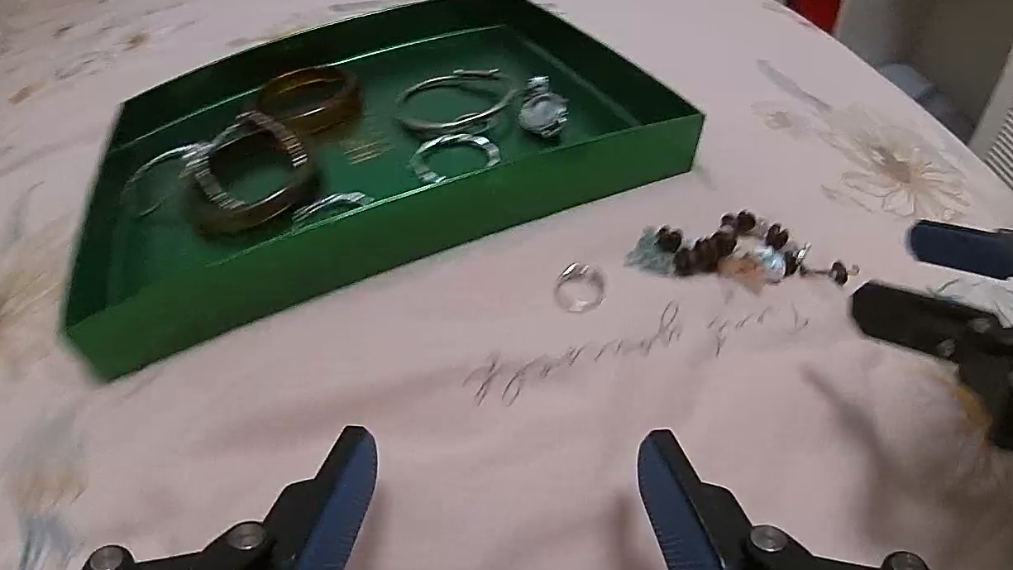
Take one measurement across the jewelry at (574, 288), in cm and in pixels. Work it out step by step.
Real size: about 1.9 cm
Opposite edges: (554, 288), (604, 288)
Size in pixels = 604 - 554 = 50 px
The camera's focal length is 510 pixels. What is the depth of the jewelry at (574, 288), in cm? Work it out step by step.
Depth = focal length * real size / size in pixels = 510 * 1.9 / 50 = 19.4 cm
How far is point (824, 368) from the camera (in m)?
0.167
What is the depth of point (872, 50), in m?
1.053
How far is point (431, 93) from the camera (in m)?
0.287
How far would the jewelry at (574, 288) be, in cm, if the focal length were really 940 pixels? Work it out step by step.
Depth = focal length * real size / size in pixels = 940 * 1.9 / 50 = 35.7 cm
